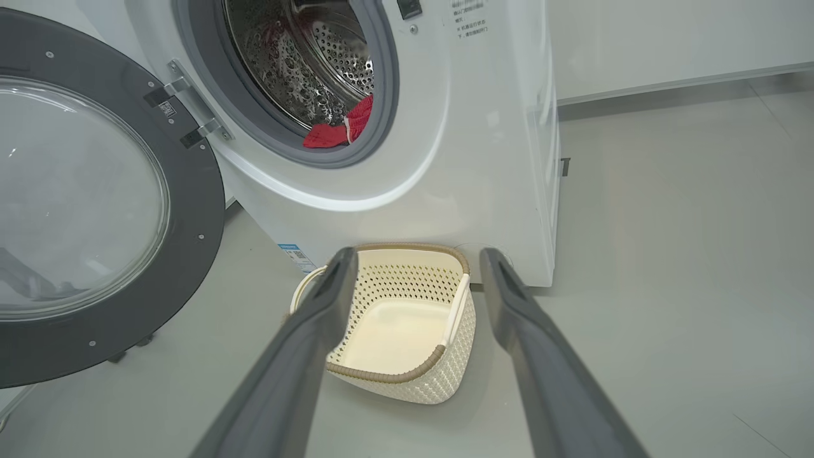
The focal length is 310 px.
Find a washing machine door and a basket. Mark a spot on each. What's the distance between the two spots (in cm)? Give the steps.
Washing machine door: at (190, 209), depth ≈ 49.4 cm
Basket: at (394, 376), depth ≈ 39.7 cm
Offset across the image ≈ 40.2 cm
Depth offset = 49.4 − 39.7 = 9.7 cm
Straight-line distance = √(offset across the image² + depth offset²) = √(40.2² + 9.7²) = 41.4 cm
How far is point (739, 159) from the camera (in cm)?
59.9
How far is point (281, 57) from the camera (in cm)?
63.6
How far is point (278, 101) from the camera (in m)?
0.56
